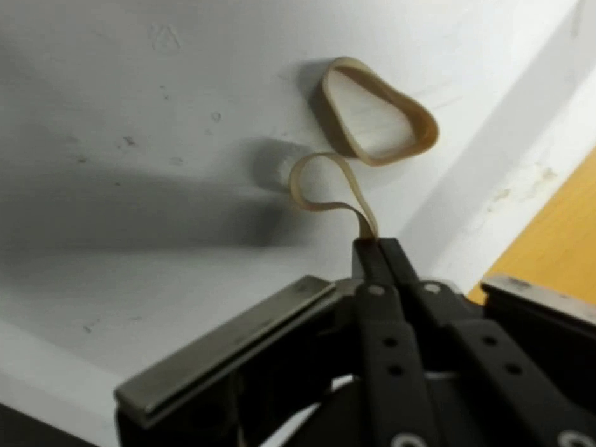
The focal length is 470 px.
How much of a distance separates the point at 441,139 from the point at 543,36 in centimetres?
5.3

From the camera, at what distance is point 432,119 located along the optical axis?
0.600ft

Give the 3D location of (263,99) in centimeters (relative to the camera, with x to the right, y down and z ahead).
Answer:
(-1.4, -5.0, 18.6)

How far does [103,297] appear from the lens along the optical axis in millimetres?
215

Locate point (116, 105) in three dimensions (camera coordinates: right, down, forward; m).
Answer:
(-0.072, -0.047, 0.186)

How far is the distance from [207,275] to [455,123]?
126 mm

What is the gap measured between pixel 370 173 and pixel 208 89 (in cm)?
7.4

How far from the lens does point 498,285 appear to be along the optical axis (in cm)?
12.7

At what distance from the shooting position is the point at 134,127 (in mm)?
189

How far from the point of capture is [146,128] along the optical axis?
0.19 m

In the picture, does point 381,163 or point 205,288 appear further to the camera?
point 205,288

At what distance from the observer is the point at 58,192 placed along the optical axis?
0.20m

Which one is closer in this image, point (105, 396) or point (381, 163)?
point (381, 163)

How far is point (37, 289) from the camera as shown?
21.3 cm

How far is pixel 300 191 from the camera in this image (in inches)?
7.82

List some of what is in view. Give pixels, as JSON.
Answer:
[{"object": "thin tan rubber band", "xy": [315, 206]}]

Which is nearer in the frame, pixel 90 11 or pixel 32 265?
pixel 90 11

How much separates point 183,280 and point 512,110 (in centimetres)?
15.8
